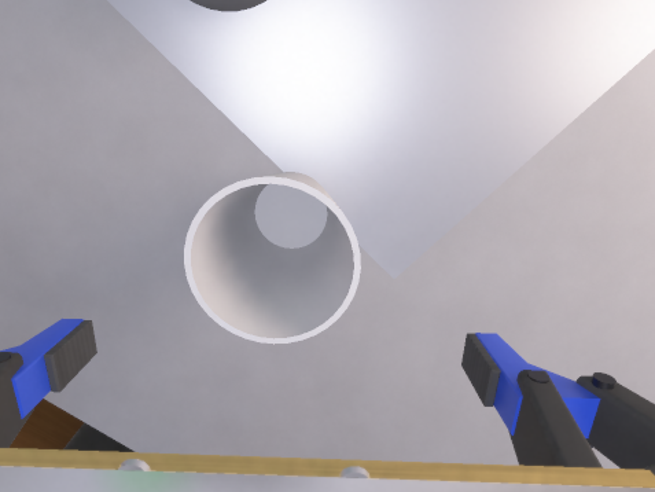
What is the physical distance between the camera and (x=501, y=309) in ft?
1.036

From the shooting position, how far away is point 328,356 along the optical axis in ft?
1.075

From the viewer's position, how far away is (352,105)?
0.274m

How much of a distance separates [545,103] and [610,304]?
0.512ft

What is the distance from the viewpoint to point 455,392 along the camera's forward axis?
33.7 cm

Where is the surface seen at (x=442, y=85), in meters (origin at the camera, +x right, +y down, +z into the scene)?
(0.072, -0.099, 0.271)

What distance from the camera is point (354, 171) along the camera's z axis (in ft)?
0.937

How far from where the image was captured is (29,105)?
27.3 centimetres

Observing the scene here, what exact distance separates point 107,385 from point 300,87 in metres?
0.277

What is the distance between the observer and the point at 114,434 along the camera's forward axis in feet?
1.149

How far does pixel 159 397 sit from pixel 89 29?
269 mm

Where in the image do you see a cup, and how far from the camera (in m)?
(272, 259), 0.275 m

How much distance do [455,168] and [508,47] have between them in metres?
0.075

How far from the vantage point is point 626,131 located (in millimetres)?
279

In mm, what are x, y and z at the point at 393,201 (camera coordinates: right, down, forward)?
(45, -30, 292)
